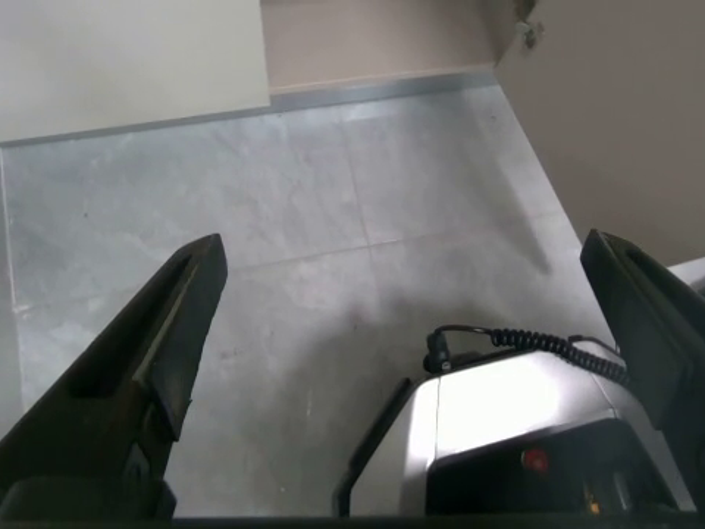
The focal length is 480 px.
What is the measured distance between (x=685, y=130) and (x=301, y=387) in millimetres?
612

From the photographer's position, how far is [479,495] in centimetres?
51.3

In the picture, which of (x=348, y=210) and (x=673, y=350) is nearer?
(x=673, y=350)

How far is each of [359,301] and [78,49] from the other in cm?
49.3

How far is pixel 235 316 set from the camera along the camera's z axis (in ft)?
2.45

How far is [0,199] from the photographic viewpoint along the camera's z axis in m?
0.71

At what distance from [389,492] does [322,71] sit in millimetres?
543

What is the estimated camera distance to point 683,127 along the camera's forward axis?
53.1cm

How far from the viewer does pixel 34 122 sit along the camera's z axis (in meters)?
0.60

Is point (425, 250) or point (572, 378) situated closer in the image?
point (572, 378)

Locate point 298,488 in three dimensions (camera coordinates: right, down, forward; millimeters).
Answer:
(-81, 337, 714)

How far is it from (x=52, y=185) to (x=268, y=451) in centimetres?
51.9

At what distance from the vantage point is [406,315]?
78.6cm

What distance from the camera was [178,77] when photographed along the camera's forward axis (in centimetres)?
58.2

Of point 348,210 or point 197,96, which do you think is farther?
point 348,210

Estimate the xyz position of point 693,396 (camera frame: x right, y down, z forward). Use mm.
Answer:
(63, 24, 85)

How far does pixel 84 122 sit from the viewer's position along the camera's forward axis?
623 mm

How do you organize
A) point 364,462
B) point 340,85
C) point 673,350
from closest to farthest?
point 673,350 < point 364,462 < point 340,85

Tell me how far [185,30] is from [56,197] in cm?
38.5

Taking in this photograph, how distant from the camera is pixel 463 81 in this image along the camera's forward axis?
78.1 cm

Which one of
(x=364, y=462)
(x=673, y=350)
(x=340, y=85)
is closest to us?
(x=673, y=350)

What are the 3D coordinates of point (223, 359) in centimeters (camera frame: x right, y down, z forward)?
(-19.6, 14.4, 73.2)

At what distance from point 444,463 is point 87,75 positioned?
1.919ft
